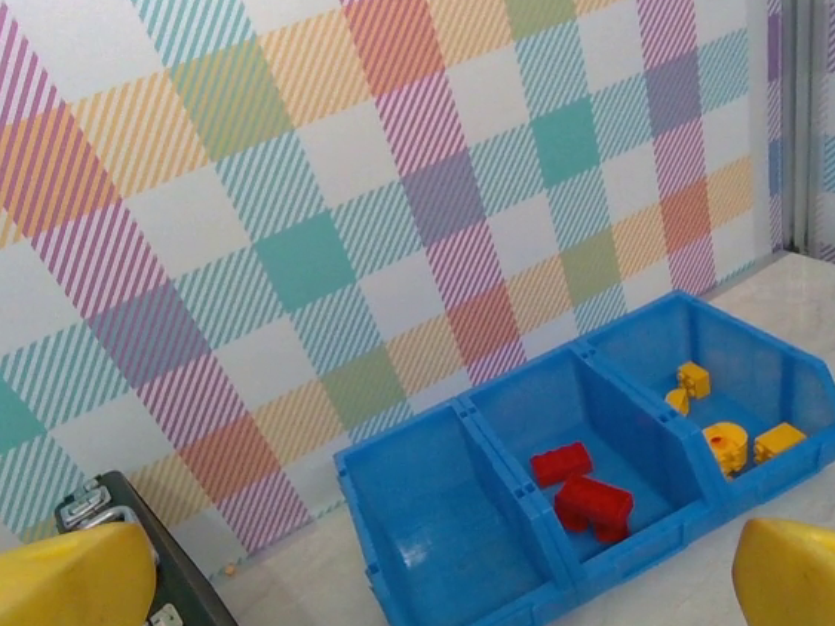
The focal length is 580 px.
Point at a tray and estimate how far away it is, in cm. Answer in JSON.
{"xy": [459, 567], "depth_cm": 60.1}
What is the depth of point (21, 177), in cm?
49.8
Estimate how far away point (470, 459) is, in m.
0.669
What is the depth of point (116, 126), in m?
0.515
